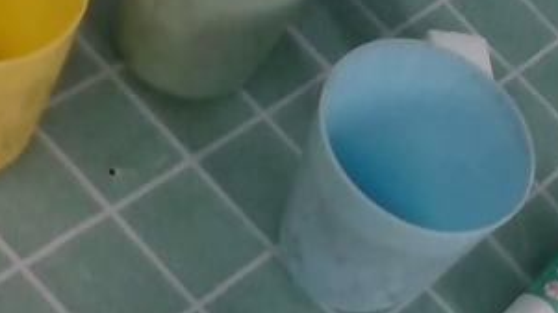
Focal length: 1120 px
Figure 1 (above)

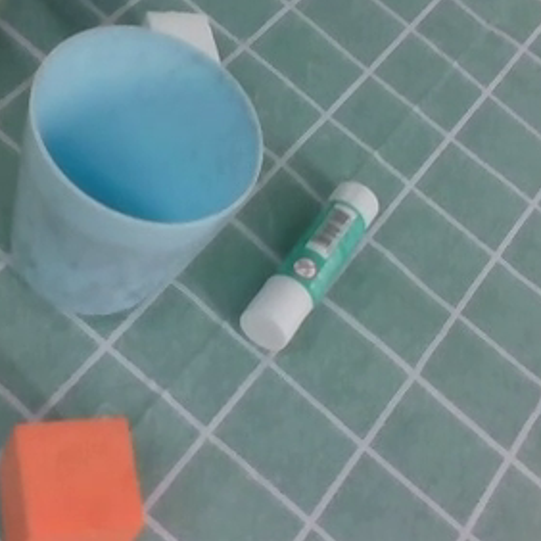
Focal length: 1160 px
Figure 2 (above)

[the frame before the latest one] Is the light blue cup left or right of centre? Right.
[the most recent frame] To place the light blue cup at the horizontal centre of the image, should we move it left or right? Right.
